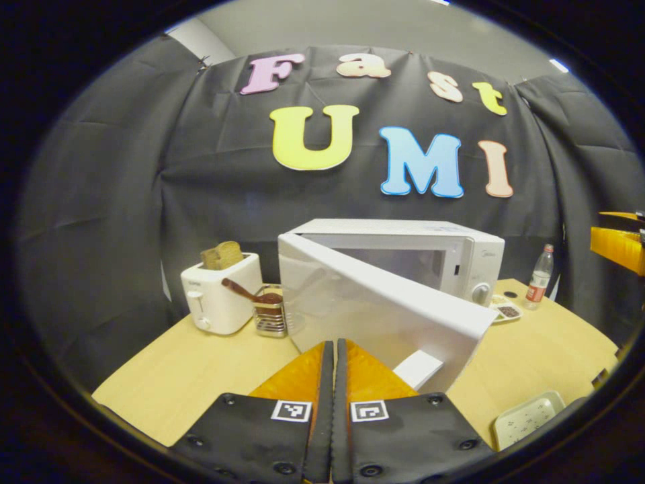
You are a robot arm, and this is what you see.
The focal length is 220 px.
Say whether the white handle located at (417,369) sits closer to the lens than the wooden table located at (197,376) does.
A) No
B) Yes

B

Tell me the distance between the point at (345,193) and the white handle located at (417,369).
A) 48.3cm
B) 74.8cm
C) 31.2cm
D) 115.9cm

B

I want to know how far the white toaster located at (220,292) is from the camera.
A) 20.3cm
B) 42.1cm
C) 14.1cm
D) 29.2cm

B

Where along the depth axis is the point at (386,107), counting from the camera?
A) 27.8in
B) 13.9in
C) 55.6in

A

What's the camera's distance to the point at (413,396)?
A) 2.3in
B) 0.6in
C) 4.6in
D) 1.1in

A

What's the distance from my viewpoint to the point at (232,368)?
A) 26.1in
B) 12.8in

B

